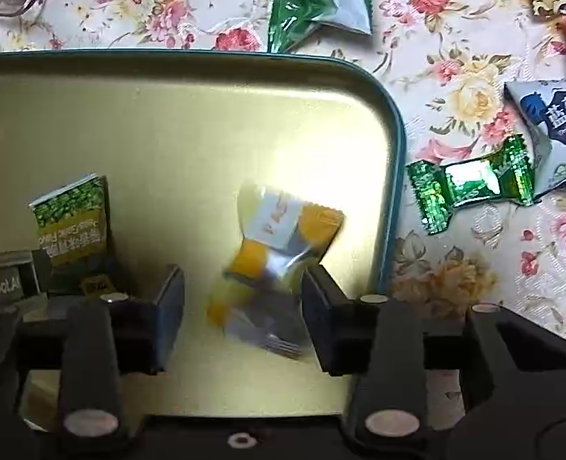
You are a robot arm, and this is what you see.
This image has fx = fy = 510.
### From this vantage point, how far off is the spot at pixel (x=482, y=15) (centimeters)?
22.5

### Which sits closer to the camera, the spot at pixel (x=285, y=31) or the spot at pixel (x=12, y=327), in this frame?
spot at pixel (x=12, y=327)

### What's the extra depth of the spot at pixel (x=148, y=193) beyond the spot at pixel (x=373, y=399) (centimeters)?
18.8

